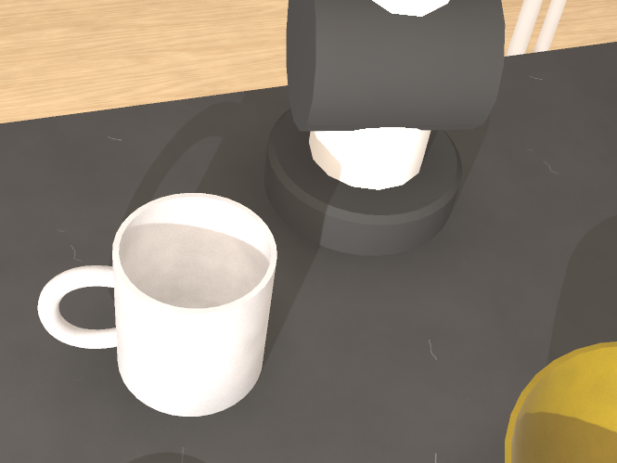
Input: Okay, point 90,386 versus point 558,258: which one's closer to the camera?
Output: point 90,386
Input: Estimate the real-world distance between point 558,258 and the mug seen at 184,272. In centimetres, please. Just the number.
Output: 24
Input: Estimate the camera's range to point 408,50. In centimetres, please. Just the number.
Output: 49
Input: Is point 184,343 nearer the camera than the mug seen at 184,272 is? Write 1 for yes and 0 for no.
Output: 1
